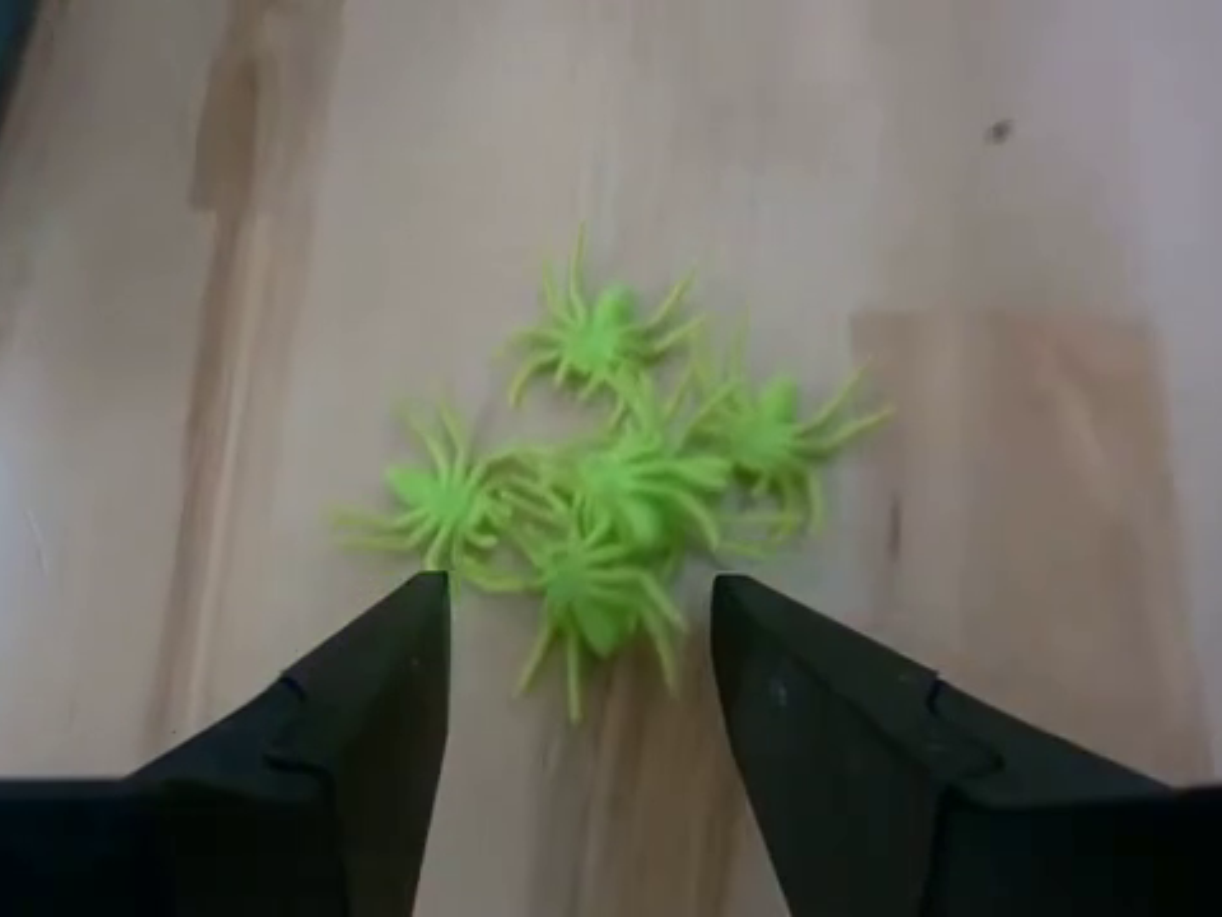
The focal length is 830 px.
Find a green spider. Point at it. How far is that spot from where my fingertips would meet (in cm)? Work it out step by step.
Where the fingertips would meet: at (585, 610), depth ≈ 11.0 cm
Green spider: at (446, 526), depth ≈ 12.2 cm
Forward = object depth − fingertip depth = 12.2 − 11.0 = 1.2 cm
Right of the fingertips ≈ -1.9 cm
Down from the fingertips ≈ -1.0 cm
Total distance = √(forward² + right² + down²) = √(1.2² + (-1.9)² + (-1.0)²) = 2.5 cm
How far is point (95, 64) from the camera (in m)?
0.151
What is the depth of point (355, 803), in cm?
6.2
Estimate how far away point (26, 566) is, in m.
0.128
